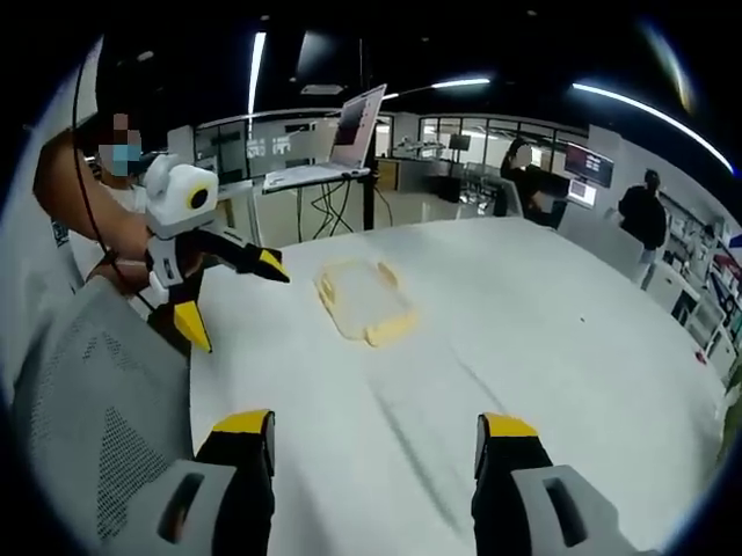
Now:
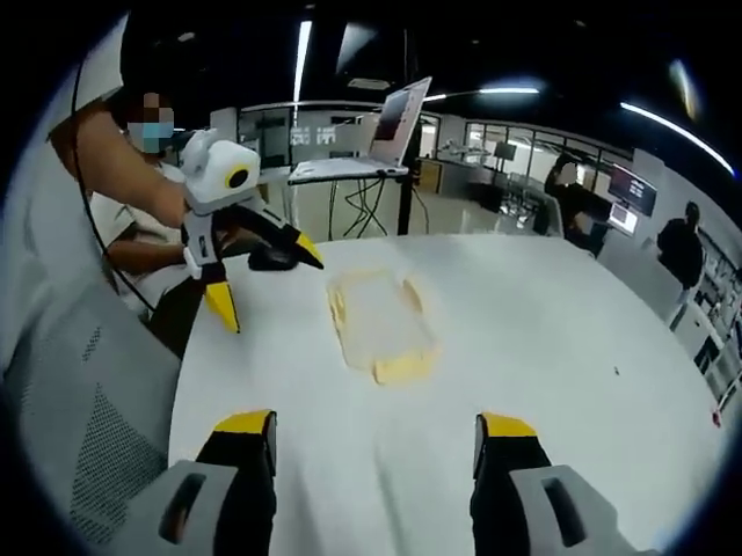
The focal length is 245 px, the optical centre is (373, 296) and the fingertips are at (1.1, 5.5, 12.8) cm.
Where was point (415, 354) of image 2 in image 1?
[399, 320]
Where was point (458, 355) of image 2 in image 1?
[436, 318]
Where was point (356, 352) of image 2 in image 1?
[348, 325]
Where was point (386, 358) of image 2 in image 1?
[375, 325]
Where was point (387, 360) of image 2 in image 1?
[376, 326]
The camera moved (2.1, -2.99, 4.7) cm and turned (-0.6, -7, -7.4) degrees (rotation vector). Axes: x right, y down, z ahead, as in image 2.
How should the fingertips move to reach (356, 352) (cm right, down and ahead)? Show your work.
In image 1: (348, 325)
Lens distortion: small
Corrected for the turn = (348, 325) rotated by (0.6, 7, 7.4) degrees = (375, 321)
Shift in y = 321 - 352 = -31 px
Pixels from centre = 321 - 296 = 25 px
Depth = (focal length * move down - pixels from centre * move ahead) / shift = (245 * (-2.99) - 25 * 4.7) / (-31) = (-732.55 - 117.5) / (-31) = -850.05 / (-31) = 27.4 cm
Right of the camera = (x - centre x) * depth / focal length = (356 - 373) * 27.4 / 245 = -1.9 cm
Down from the camera = (y - centre y) * depth / focal length = (352 - 296) * 27.4 / 245 = 6.3 cm
From the fingertips = (right, down, depth) - fingertips = (-1.9, 6.3, 27.4) - (1.1, 5.5, 12.8) = (-3.0, 0.8, 14.6) cm
Between the fingers? no
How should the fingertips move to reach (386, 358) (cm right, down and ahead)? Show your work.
In image 1: (375, 325)
Lens distortion: small
Corrected for the turn = (375, 325) rotated by (0.6, 7, 7.4) degrees = (401, 325)
Shift in y = 325 - 358 = -33 px
Pixels from centre = 325 - 296 = 29 px
Depth = (focal length * move down - pixels from centre * move ahead) / shift = (245 * (-2.99) - 29 * 4.7) / (-33) = (-732.55 - 136.3) / (-33) = -868.85 / (-33) = 26.3 cm
Right of the camera: about 1.5 cm
Down from the camera: about 6.8 cm
From the fingertips = (right, down, depth) - fingertips = (1.5, 6.8, 26.3) - (1.1, 5.5, 12.8) = (0.4, 1.3, 13.5) cm
Between the fingers? no
